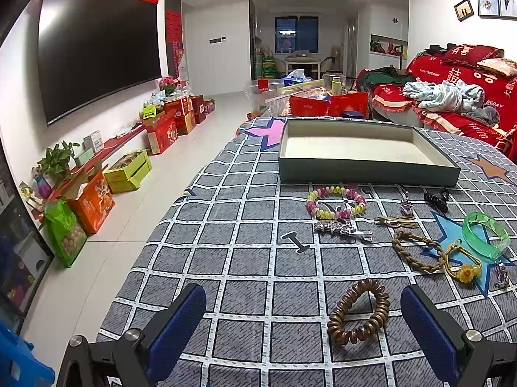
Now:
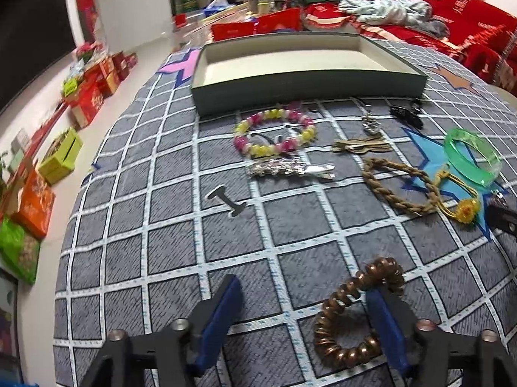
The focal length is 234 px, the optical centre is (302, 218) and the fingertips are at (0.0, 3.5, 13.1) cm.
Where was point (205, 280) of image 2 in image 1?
[271, 286]
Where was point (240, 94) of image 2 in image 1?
[314, 170]
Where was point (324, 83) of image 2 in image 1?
[378, 171]
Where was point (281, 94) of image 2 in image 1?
[345, 175]
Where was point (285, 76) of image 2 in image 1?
[350, 162]
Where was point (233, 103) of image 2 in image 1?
[308, 176]
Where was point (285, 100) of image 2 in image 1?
[346, 181]
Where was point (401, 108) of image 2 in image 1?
[433, 195]
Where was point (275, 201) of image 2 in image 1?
[329, 248]
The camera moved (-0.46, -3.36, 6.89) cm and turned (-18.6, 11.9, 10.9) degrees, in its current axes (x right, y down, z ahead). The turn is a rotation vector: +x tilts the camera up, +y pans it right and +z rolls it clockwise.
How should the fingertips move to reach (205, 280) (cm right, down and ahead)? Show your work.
Match in image 1: (271, 286)
Lens distortion: small
With the camera's turn undone = (271, 286) rotated by (18.6, -11.9, -10.9) degrees = (228, 219)
Shift in y = 219 - 280 = -61 px
Pixels from centre = 219 - 218 = 1 px
Depth = (focal length · move down - pixels from centre · move ahead) / shift = (234 · (-3.36) - 1 · 6.89) / (-61) = (-786.24 - 6.89) / (-61) = -793.13 / (-61) = 13.0 cm
Right of the camera ≈ -5.9 cm
Down from the camera ≈ 3.8 cm
Offset = (right, down, depth) - fingertips = (-5.9, 3.8, 13.0) - (0.0, 3.5, 13.1) = (-5.9, 0.3, -0.1) cm
Would the fingertips close on that exact spot? no
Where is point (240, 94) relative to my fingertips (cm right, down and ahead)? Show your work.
Match in image 1: (314, 170)
Lens distortion: too large to triangulate
Depth ≈ 20.6 cm
Right of the camera ≈ -6.3 cm
Down from the camera ≈ -12.5 cm
Offset = (right, down, depth) - fingertips = (-6.3, -12.5, 20.6) - (0.0, 3.5, 13.1) = (-6.3, -16.0, 7.5) cm
Would the fingertips close on that exact spot? no
